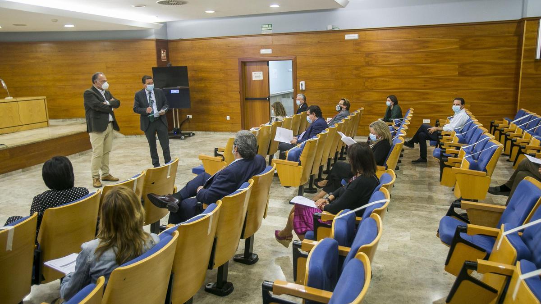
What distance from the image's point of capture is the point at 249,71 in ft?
36.0

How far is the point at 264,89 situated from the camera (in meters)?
11.0

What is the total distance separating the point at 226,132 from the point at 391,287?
28.3 feet

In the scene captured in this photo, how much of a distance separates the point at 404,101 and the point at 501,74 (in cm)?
213

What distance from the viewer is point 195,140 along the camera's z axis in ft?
34.4

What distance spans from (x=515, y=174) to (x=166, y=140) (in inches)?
205

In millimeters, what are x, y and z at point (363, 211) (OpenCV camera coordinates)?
(726, 468, 3145)

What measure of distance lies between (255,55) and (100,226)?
9.12 meters

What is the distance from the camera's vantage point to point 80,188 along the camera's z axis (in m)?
3.22

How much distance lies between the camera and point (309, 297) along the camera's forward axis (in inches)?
77.4

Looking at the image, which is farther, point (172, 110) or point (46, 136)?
point (172, 110)

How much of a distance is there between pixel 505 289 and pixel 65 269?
2.54 m

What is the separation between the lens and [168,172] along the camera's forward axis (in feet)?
13.0

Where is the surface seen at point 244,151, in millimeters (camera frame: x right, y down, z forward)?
(-231, -4, 3586)

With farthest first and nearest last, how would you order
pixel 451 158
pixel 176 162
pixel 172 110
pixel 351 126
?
1. pixel 172 110
2. pixel 351 126
3. pixel 451 158
4. pixel 176 162

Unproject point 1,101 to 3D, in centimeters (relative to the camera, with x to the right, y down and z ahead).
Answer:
(-592, -112, 888)

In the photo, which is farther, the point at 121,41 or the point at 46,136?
the point at 121,41

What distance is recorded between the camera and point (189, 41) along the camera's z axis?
36.5 feet

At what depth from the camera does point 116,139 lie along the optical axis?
35.8ft

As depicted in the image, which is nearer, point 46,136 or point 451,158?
point 451,158

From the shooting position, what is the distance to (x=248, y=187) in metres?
2.99

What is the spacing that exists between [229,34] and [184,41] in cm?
132

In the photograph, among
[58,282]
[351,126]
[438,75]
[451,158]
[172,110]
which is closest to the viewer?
[58,282]
